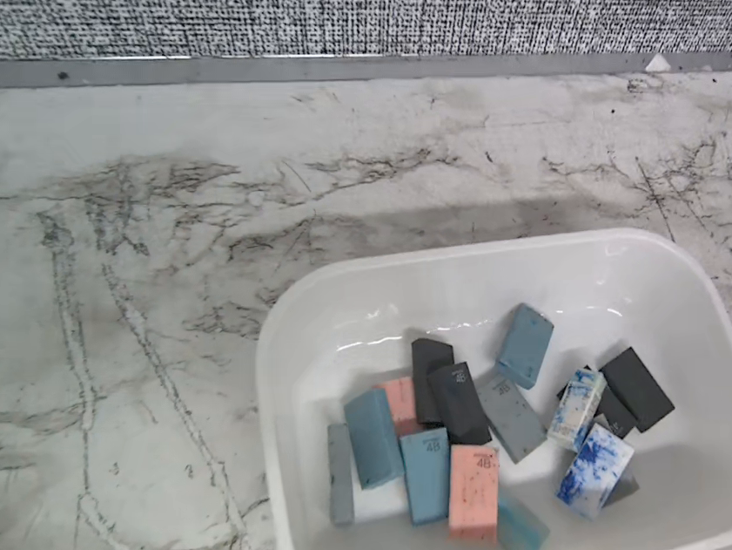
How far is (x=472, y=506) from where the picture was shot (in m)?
0.271

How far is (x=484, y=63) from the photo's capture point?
426 millimetres

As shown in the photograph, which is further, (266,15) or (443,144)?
(266,15)

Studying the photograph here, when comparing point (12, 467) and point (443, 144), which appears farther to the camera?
point (443, 144)

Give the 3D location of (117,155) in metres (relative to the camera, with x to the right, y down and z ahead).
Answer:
(-0.138, -0.061, 0.381)

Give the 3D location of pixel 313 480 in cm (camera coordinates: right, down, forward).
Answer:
(-2.5, 9.8, 29.3)

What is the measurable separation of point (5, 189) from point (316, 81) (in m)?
0.186

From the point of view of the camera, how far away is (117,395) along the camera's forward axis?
31.8cm

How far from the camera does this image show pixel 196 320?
0.338m

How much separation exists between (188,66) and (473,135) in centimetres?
18.4

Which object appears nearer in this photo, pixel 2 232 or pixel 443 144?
pixel 2 232

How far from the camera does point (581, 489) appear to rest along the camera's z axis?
28.4 centimetres

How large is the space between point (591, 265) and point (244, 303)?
19.6 cm

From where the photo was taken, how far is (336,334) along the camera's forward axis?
0.318m

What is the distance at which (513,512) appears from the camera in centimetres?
27.9

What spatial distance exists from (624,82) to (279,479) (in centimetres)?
37.3

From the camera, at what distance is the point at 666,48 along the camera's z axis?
1.500 feet

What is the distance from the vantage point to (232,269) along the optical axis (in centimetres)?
35.3

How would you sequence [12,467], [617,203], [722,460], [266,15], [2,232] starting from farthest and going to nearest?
[266,15], [617,203], [2,232], [12,467], [722,460]

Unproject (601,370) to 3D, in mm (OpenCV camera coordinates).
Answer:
(140, 53, 324)

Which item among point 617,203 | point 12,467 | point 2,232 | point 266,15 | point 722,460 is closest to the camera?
point 722,460

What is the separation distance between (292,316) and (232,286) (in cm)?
8.0

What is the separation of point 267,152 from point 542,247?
18.3 centimetres
